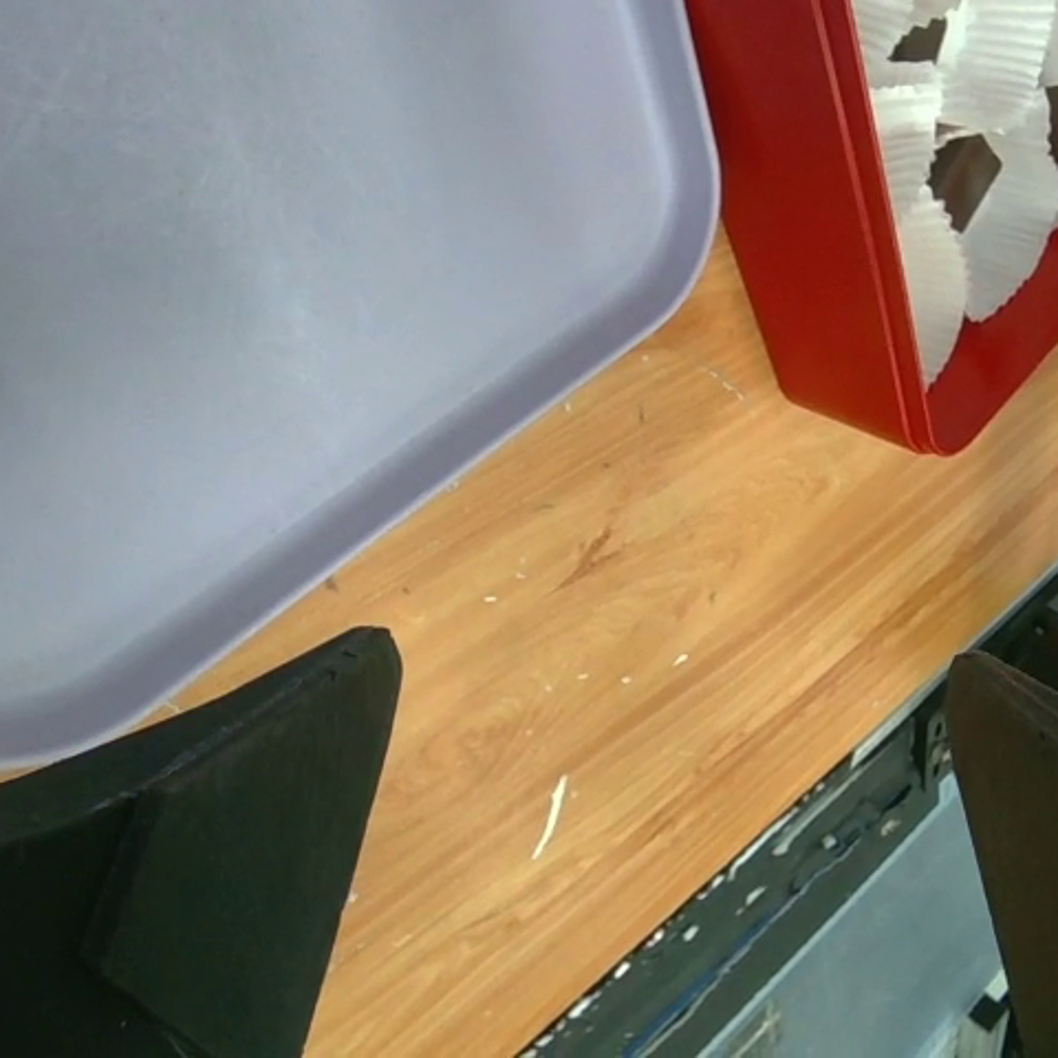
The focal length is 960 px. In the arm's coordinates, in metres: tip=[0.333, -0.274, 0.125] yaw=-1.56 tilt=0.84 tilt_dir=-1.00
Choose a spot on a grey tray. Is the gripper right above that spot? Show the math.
Grey tray: at (177, 258)
Spot straight below the gripper: (348, 458)
Error right in the picture ≈ -0.028 m
Error up in the picture ≈ 0.049 m
Picture right, in the arm's axes = (cos(yaw), sin(yaw)) = (cos(-1.56), sin(-1.56)) = (0.011, -1.000)
Picture up, in the arm's axes = (-sin(yaw), cos(yaw)) = (1.000, 0.011)
Move = error right * picture right + error up * picture up = -0.028 * (0.011, -1.000) + 0.049 * (1.000, 0.011) = (0.049, 0.029) m
Goal = tip + move = (0.333, -0.274) + (0.049, 0.029) = (0.382, -0.245) m
Length of the move = sqrt(0.049^2 + 0.029^2) = 0.057 m
Lined up (within 0.02 m)? 0.057 >= 0.02, so no
